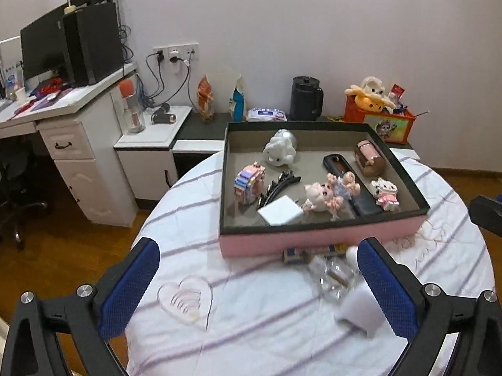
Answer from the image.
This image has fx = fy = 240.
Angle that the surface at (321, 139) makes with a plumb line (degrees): 14 deg
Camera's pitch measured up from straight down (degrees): 47 deg
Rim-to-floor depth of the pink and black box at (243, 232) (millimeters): 52 millimetres
